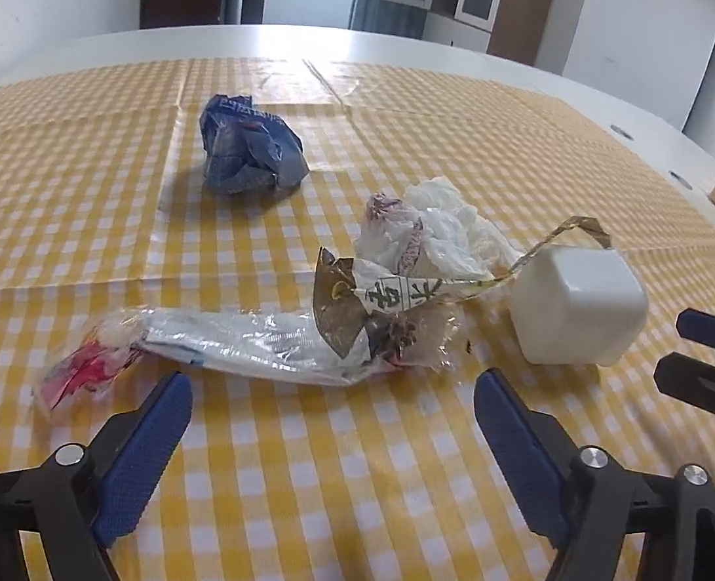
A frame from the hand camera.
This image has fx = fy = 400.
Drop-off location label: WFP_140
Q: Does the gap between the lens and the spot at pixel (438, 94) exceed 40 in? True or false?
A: false
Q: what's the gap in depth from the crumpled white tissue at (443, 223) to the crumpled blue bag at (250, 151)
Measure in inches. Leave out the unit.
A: 1.6
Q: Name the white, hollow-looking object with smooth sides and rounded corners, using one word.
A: Cup
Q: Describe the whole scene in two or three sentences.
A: A table covered with a yellow and white checked cloth holds several pieces of litter, including a crumpled blue wrapper, clear and white plastic packaging, a crumpled white tissue-like item and a white cup lying on its side. Dark gripper fingers with blue pads reach in from the bottom of the view. Pale walls and furniture are visible in the background.
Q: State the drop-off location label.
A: The drop-off location label is WFP_140.
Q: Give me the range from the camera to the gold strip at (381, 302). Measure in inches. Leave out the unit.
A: 6.5
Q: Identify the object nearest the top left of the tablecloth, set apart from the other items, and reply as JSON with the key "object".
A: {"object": "crumpled blue plastic wrapper"}
